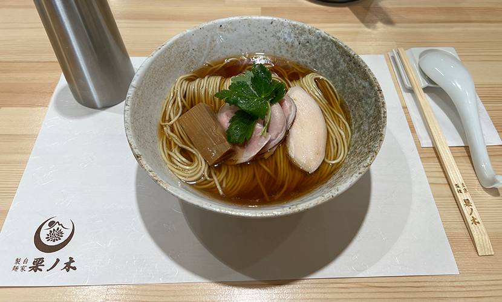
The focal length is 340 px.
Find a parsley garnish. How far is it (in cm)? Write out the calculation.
Position in the image: (251, 101)
Endpoints: (231, 142), (266, 67)
Size in pixels = √((266 - 231)² + (142 - 67)²) = 83 px
Real size ≈ 6.7 cm
Distance = focal length · real size / size in pixels = 340 · 6.7 / 83 = 27.4 cm
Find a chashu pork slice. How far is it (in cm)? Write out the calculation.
Position in the image: (306, 132)
Endpoints: (301, 87), (309, 172)
Size in pixels = √((309 - 301)² + (172 - 87)²) = 85 px
Real size ≈ 7.3 cm
Distance = focal length · real size / size in pixels = 340 · 7.3 / 85 = 29.2 cm
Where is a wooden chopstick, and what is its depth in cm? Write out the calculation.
Position in the image: (450, 166)
Endpoints: (399, 48), (488, 255)
Size in pixels = √((488 - 399)² + (255 - 48)²) = 225 px
Real size ≈ 19.6 cm
Distance = focal length · real size / size in pixels = 340 · 19.6 / 225 = 29.6 cm
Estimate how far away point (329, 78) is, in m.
0.32
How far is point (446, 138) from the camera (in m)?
0.33
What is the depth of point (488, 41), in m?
0.42
